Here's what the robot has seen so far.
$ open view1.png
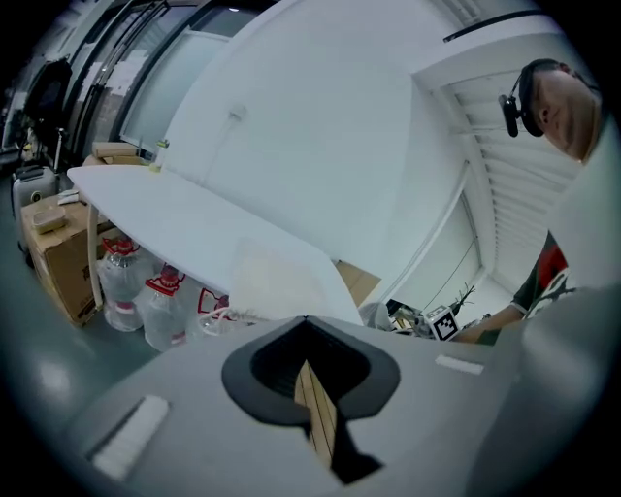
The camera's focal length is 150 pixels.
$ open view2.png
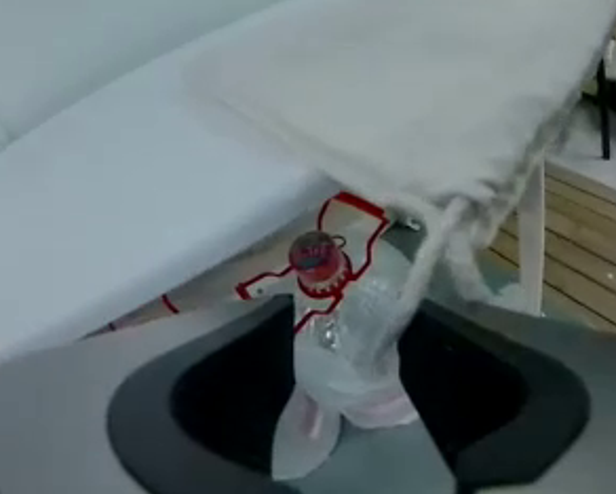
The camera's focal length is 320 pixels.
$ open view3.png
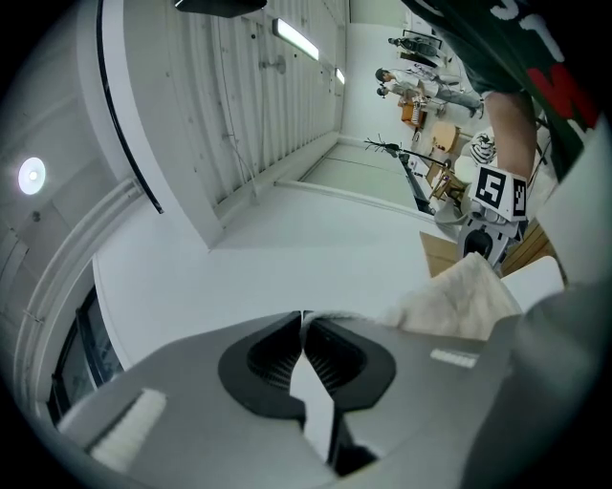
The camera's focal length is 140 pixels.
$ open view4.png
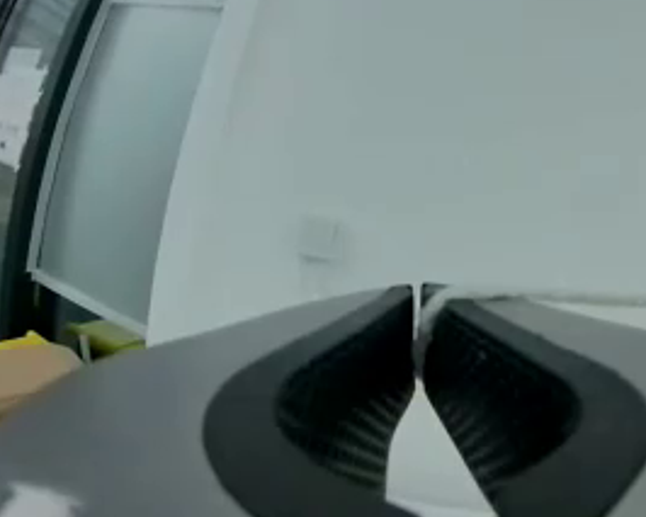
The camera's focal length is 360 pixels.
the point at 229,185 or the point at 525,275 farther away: The point at 229,185
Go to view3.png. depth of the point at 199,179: 1051 millimeters
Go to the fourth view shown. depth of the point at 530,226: 695 millimeters
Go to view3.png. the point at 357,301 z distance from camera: 792 millimeters
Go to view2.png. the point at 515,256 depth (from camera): 916 millimeters
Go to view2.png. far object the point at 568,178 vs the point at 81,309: The point at 568,178
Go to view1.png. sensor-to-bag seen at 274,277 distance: 381 millimeters
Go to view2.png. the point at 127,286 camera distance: 117 millimeters
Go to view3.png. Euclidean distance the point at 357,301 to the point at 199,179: 1551 millimeters
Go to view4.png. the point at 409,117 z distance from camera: 729 millimeters
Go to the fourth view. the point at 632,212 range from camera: 631 millimeters
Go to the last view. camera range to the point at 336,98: 765 millimeters
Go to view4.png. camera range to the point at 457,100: 696 millimeters
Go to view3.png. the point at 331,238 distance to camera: 1139 millimeters
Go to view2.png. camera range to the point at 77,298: 119 millimeters
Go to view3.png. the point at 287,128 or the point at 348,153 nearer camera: The point at 287,128
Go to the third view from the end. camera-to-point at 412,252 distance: 934 millimeters
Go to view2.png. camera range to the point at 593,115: 1268 millimeters
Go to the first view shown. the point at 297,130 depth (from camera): 730 millimeters
